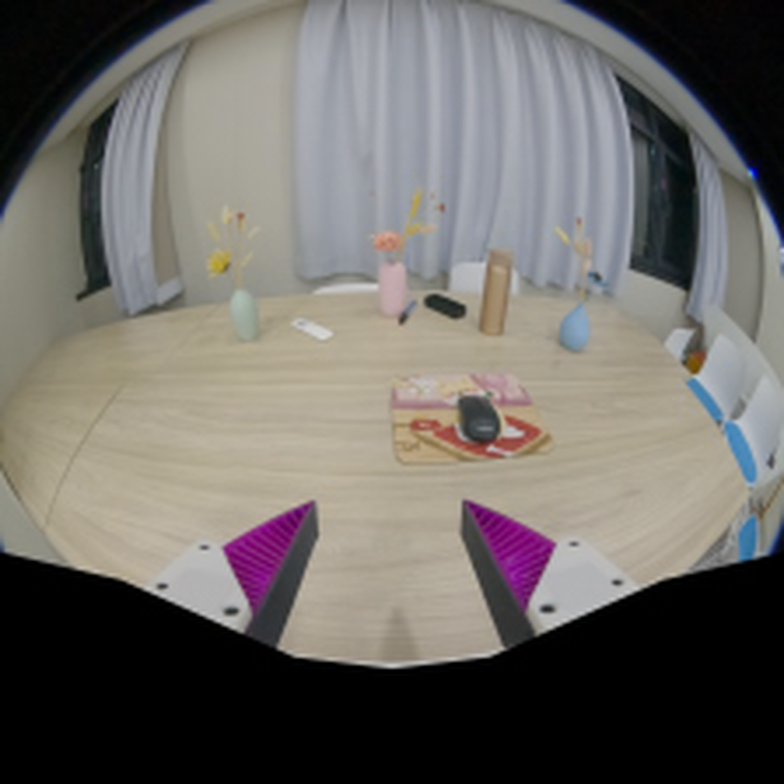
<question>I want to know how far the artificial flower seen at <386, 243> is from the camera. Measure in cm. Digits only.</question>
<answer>65.2</answer>
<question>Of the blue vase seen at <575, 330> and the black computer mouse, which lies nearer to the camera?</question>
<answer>black computer mouse</answer>
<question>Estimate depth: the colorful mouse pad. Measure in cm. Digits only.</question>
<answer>47.5</answer>
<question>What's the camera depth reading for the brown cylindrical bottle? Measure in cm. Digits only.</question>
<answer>62.5</answer>
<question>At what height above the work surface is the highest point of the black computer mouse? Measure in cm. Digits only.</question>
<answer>3.4</answer>
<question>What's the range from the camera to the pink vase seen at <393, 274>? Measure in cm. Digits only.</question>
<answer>71.8</answer>
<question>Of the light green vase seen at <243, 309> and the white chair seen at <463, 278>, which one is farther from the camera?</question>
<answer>white chair</answer>
